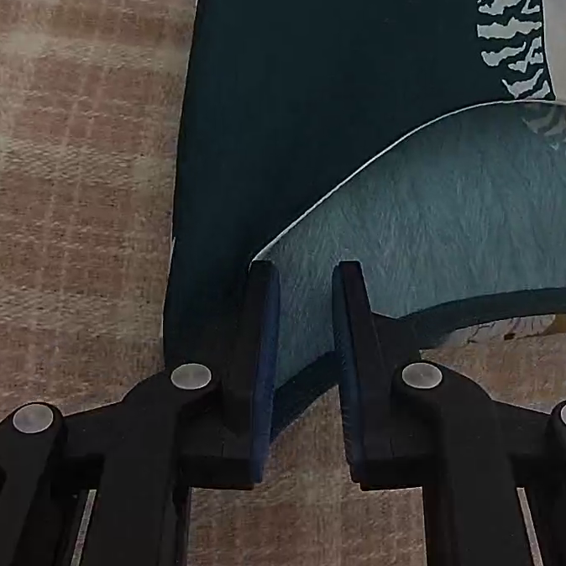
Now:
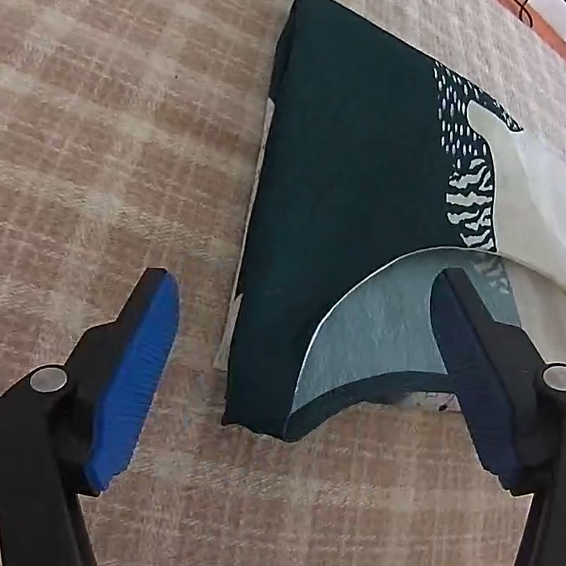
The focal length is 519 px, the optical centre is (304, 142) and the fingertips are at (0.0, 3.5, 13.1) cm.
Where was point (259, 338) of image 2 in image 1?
[201, 282]
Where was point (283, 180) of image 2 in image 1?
[223, 57]
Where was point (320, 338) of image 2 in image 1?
[296, 269]
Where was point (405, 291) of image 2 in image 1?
[425, 187]
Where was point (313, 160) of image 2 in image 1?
[265, 20]
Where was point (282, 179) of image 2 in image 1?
[221, 55]
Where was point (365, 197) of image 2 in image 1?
[350, 52]
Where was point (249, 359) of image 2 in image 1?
[189, 316]
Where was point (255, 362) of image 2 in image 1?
[198, 318]
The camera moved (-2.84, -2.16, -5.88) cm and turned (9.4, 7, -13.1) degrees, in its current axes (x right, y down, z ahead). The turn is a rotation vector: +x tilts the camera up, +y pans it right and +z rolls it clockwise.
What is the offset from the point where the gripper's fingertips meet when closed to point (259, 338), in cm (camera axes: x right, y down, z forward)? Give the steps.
In image 1: (201, 282)
Lens distortion: small
Corrected for the turn = (201, 282) rotated by (-9.4, -7, 13.1) degrees = (83, 347)
Disparity in x = 83 - 259 = -176 px
Pixels from centre = 83 - 304 = -221 px
Depth = (focal length * move right - pixels from centre * move ahead) / disparity = (519 * (-2.84) - (-221) * (-5.88)) / (-176) = (-1473.96 - 1299.48) / (-176) = -2773.44 / (-176) = 15.8 cm
Right of the camera: about -1.4 cm
Down from the camera: about 6.2 cm
From the fingertips = (right, down, depth) - fingertips = (-1.4, 6.2, 15.8) - (0.0, 3.5, 13.1) = (-1.4, 2.7, 2.7) cm
Would the fingertips close on that exact spot? no
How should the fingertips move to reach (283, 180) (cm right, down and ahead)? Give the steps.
In image 1: (223, 57)
Lens distortion: small
Corrected for the turn = (223, 57) rotated by (-9.4, -7, 13.1) degrees = (171, 118)
Disparity in x = 171 - 283 = -112 px
Pixels from centre = 171 - 304 = -133 px
Depth = (focal length * move right - pixels from centre * move ahead) / disparity = (519 * (-2.84) - (-133) * (-5.88)) / (-112) = (-1473.96 - 782.04) / (-112) = -2256 / (-112) = 20.1 cm
Right of the camera = (x - centre x) * depth / focal length = (283 - 304) * 20.1 / 519 = -0.8 cm
Down from the camera = (y - centre y) * depth / focal length = (180 - 142) * 20.1 / 519 = 1.5 cm
From the fingertips = (right, down, depth) - fingertips = (-0.8, 1.5, 20.1) - (0.0, 3.5, 13.1) = (-0.8, -2.0, 7.0) cm
Would the fingertips close on that exact spot? no
